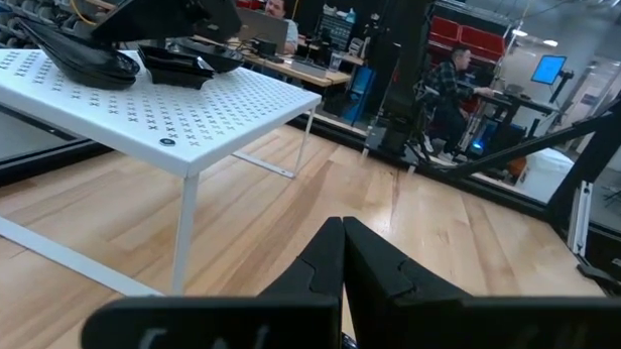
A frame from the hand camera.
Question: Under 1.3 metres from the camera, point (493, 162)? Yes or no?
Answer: yes

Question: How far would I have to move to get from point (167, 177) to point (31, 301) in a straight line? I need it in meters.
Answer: 0.222 metres

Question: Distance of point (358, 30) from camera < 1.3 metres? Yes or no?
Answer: no

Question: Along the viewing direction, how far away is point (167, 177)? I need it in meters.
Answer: 0.441 metres

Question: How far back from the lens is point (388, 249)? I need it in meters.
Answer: 0.079 metres

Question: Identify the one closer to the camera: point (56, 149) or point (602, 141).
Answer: point (56, 149)

